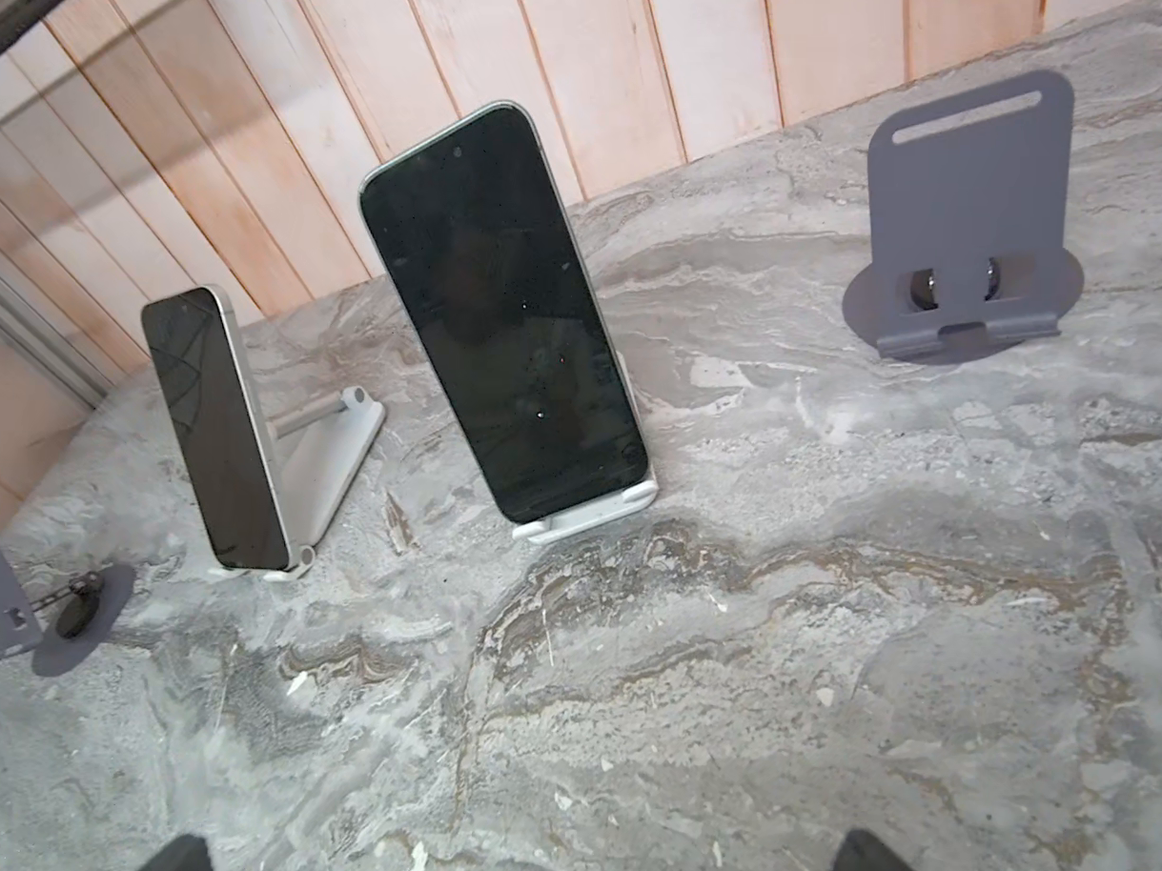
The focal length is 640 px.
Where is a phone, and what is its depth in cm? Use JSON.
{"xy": [458, 207], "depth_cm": 23.5}
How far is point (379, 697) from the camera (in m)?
0.291
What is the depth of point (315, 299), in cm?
62.4
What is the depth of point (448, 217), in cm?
23.8
